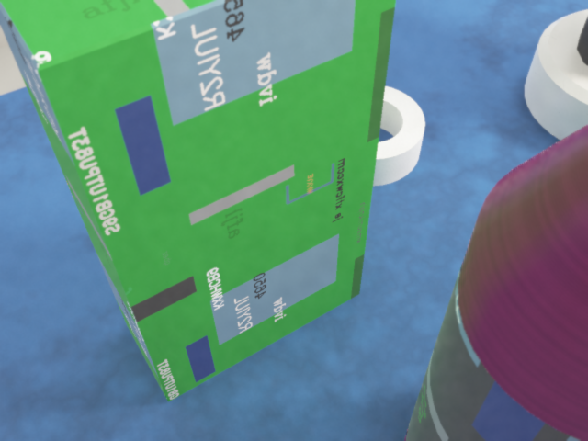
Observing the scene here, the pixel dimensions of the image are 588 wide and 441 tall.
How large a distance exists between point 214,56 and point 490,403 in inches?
3.89

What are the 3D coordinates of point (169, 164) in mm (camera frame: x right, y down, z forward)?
(-31, -14, 168)

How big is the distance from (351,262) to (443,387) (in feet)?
0.315

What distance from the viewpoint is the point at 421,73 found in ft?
1.233

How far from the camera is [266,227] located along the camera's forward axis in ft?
0.694

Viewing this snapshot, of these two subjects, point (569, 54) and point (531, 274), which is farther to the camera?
point (569, 54)

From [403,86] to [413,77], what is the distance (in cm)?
1.0

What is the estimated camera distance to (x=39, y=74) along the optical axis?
0.131 m

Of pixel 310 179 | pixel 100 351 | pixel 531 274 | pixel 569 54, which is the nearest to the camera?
pixel 531 274

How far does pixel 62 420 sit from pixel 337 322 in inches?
4.48

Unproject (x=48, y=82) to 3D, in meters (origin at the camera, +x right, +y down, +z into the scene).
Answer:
(-0.049, -0.028, 0.133)

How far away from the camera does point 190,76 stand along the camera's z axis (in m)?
0.152

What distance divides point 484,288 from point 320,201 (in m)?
0.094

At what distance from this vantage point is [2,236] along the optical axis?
1.009ft

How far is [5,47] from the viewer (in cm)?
179.2

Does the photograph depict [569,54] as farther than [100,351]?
Yes

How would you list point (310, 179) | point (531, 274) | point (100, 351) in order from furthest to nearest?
point (100, 351)
point (310, 179)
point (531, 274)

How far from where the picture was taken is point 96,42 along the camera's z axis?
134 mm

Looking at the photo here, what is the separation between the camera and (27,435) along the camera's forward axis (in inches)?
9.82

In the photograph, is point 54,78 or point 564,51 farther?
point 564,51

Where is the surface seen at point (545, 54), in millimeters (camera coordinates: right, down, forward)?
(125, -83, 333)

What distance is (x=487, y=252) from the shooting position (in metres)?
0.133

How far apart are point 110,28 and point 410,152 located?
0.658 ft
